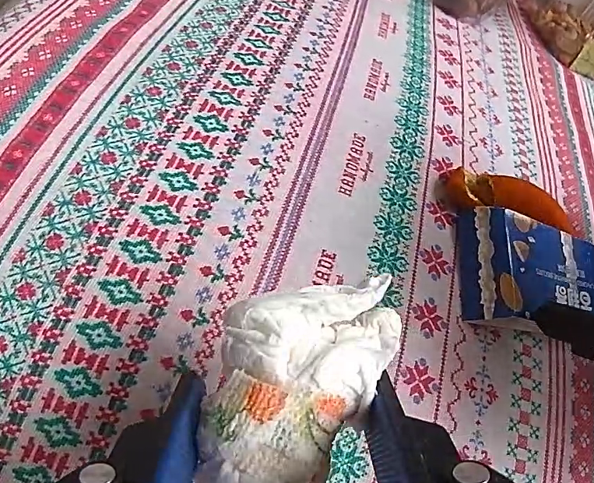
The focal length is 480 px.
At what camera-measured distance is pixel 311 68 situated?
256mm

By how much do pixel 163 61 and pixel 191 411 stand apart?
7.38 inches

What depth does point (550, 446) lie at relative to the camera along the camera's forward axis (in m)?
0.181

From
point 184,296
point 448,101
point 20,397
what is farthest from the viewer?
point 448,101

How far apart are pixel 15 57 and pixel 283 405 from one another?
0.217 metres

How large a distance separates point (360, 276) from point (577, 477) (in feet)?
0.471

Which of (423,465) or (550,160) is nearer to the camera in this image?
(423,465)

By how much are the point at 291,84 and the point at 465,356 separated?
16.0 centimetres

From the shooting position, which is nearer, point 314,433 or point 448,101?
point 314,433

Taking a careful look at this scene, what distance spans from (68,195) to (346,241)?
0.117 metres

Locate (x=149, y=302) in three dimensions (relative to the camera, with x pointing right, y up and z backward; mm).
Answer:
(-53, -22, -164)

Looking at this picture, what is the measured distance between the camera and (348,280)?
7.57 inches

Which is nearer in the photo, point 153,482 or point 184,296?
point 153,482

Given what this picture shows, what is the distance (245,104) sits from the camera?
0.740 feet

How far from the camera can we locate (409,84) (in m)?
0.274

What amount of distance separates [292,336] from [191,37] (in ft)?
0.663

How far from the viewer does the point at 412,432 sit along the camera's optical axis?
8.7 cm

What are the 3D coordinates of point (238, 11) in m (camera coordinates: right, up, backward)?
(-0.035, 0.142, -0.270)

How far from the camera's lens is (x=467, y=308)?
0.204 m

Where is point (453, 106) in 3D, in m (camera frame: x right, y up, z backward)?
(0.097, 0.085, -0.279)

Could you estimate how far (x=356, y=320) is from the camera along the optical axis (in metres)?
0.113

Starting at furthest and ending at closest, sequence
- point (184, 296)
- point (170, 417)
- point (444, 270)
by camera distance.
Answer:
point (444, 270)
point (184, 296)
point (170, 417)

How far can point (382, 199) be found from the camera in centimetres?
22.2
